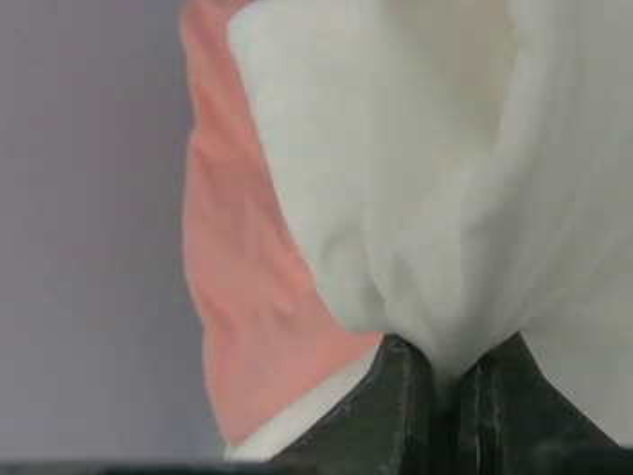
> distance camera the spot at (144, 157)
497 millimeters.
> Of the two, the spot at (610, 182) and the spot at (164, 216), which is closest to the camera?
The spot at (610, 182).
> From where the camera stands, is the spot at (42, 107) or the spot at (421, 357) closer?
The spot at (421, 357).
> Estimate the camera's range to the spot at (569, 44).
114 millimeters.
